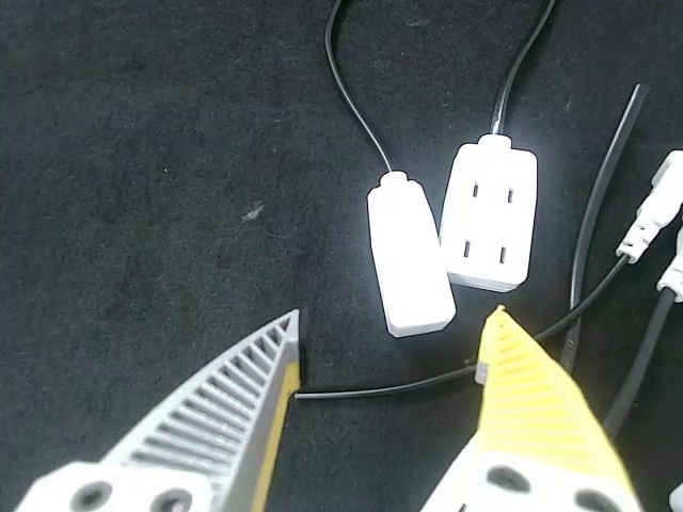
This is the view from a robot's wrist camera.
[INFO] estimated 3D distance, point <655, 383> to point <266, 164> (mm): 156
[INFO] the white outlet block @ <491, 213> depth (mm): 160
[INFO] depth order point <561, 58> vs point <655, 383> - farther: point <561, 58>
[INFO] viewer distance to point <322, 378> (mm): 169
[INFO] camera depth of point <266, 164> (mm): 188
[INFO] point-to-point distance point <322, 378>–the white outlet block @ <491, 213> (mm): 80
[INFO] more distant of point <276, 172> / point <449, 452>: point <276, 172>
